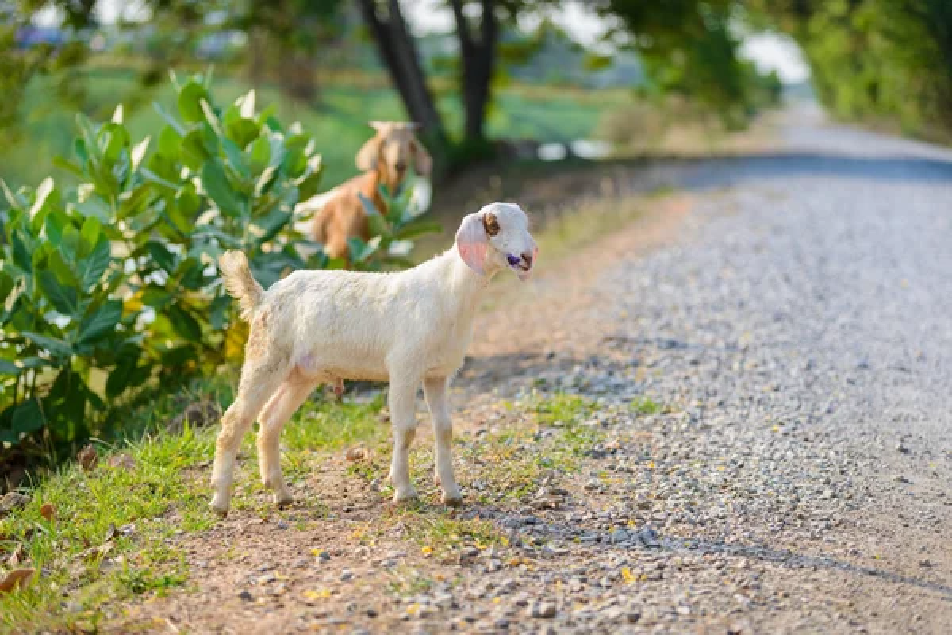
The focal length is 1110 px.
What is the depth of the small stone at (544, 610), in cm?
444.1
